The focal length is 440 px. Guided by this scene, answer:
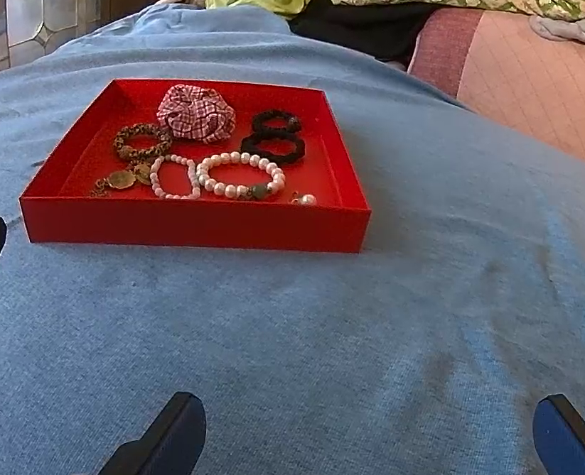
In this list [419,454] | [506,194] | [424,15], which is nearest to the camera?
[419,454]

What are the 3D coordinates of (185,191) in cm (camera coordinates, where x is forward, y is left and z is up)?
(33.5, 8.4, 3.7)

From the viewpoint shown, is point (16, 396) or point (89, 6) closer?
point (16, 396)

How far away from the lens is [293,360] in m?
0.22

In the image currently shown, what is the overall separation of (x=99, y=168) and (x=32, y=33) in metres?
0.89

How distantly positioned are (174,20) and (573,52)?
0.71 metres

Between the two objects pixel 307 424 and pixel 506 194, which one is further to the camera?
pixel 506 194

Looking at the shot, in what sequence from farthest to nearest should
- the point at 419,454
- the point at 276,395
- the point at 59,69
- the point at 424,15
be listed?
the point at 424,15 > the point at 59,69 > the point at 276,395 > the point at 419,454

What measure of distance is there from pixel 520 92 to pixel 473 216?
15.10 inches

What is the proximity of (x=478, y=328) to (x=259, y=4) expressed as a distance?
2.393 feet

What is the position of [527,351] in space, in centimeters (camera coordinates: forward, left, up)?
(23.3, -14.3, -7.0)

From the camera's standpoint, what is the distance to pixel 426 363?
22.2cm

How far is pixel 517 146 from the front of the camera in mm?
522

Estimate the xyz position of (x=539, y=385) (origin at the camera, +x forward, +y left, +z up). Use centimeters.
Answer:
(21.1, -14.0, -8.5)

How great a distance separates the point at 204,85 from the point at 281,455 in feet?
1.28

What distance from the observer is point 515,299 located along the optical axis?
10.77 inches

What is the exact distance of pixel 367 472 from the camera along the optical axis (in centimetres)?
16.9

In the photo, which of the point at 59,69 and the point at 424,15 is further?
the point at 424,15

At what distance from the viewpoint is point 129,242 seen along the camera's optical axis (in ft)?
0.92

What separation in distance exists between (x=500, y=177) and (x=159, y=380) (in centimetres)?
39.4

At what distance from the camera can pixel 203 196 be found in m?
0.33

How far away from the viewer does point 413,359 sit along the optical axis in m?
0.23

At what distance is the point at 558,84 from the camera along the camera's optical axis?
56.6 centimetres
